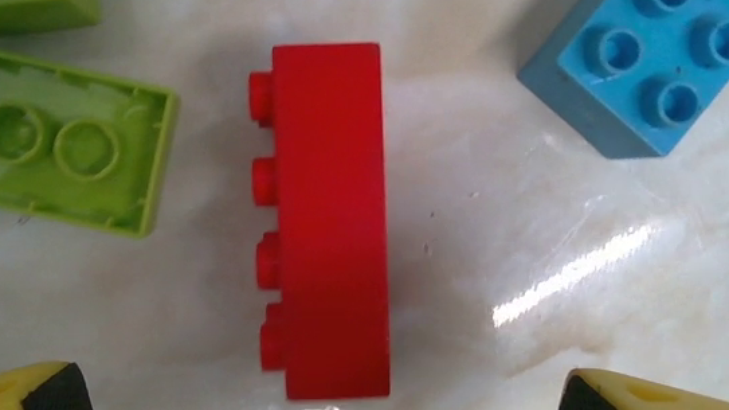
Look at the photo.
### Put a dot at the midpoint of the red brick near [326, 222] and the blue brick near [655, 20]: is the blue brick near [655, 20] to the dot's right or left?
right

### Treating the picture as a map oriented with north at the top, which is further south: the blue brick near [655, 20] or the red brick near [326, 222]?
the red brick

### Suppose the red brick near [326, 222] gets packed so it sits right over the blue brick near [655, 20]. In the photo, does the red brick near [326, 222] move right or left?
right

